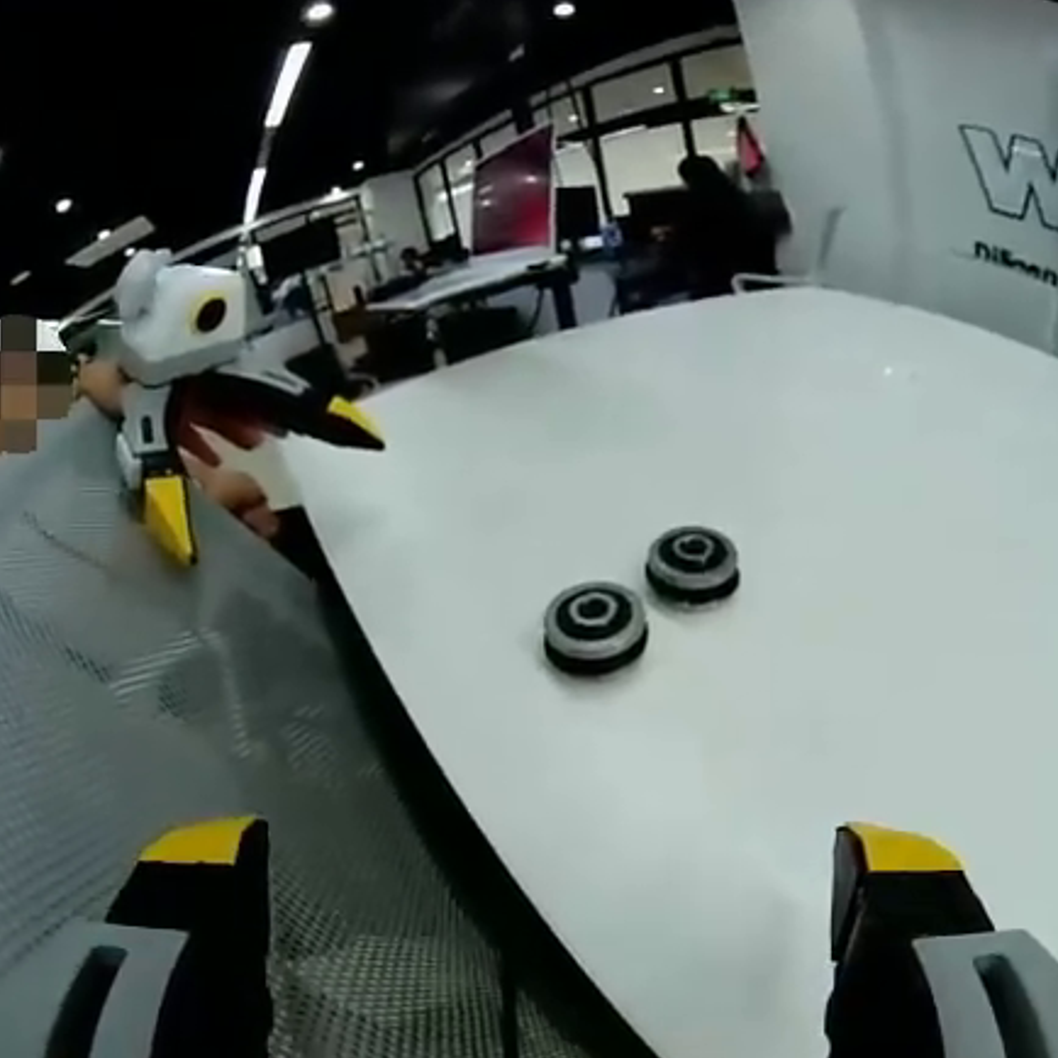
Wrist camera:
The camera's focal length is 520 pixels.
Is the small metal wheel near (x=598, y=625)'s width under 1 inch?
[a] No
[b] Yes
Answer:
[a] No
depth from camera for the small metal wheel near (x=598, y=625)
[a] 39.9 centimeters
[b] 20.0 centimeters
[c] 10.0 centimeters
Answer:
[b] 20.0 centimeters
